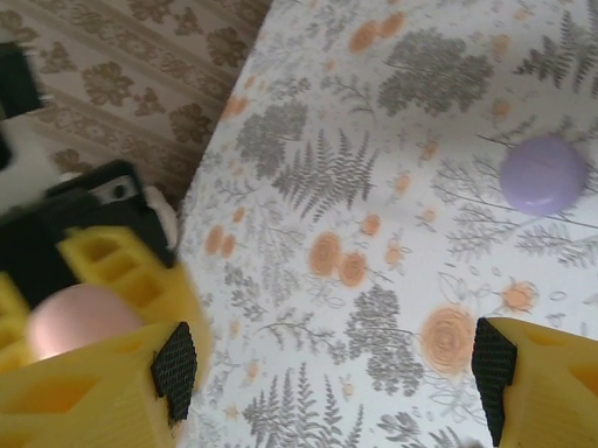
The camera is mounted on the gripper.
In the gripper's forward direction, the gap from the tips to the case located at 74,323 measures 0.3 inches.
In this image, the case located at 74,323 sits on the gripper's left.
